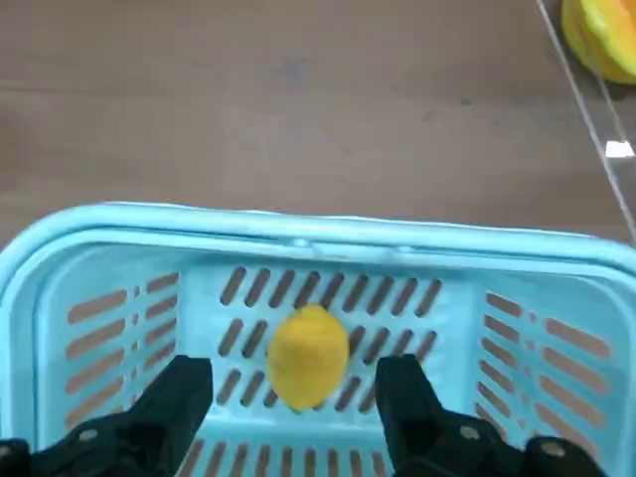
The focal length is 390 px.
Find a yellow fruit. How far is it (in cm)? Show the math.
Position in the image: (307, 355)
Edge pixels: (273, 390), (341, 323)
Size in pixels = sqrt((341 - 273)**2 + (390 - 323)**2) = 95 px
Real size ~ 7.5 cm
Distance from the camera = focal length * real size / size in pixels = 390 * 7.5 / 95 = 30.8 cm
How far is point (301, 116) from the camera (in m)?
0.334
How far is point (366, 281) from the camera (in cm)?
34.3
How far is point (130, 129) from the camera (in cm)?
33.5
